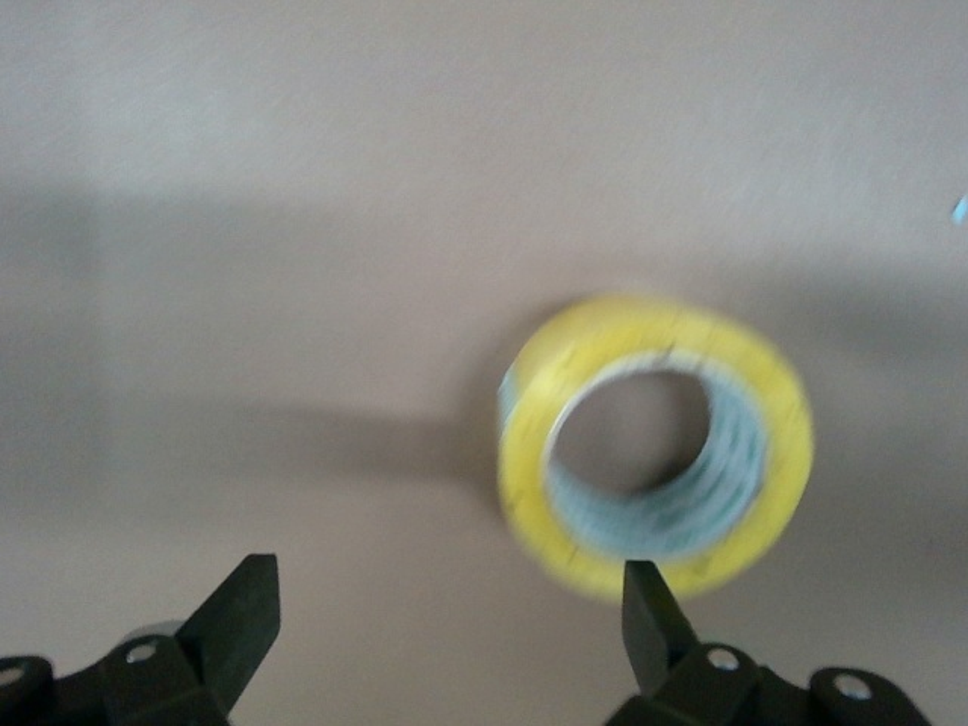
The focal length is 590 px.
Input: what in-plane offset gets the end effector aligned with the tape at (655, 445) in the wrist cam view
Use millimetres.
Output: right 82 mm; up 22 mm
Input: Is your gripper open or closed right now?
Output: My gripper is open, with a wide gap between its fingers.
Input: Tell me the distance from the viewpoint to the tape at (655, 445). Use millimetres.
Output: approximately 251 mm
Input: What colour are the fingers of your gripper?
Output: Black
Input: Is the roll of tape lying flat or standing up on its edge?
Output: The roll of tape is lying flat on the surface.
